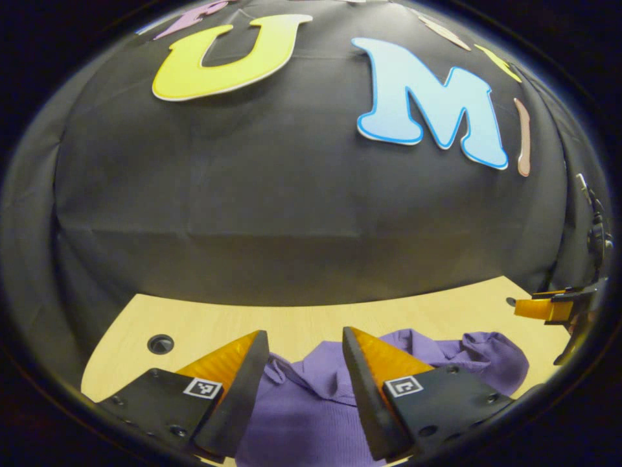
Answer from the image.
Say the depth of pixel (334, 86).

About 28 centimetres.

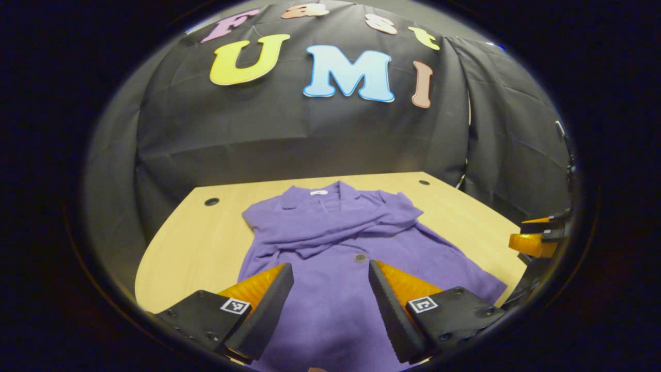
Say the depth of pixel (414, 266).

About 27 centimetres.

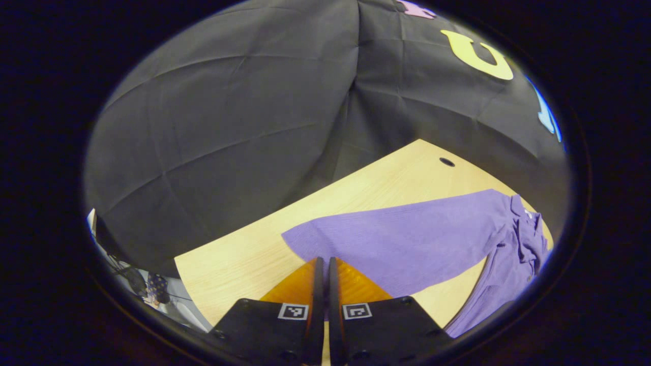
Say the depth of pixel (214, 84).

About 35 centimetres.

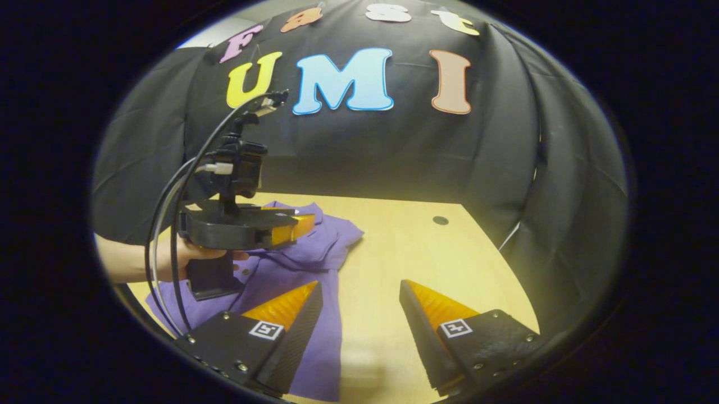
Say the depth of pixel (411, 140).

About 54 centimetres.

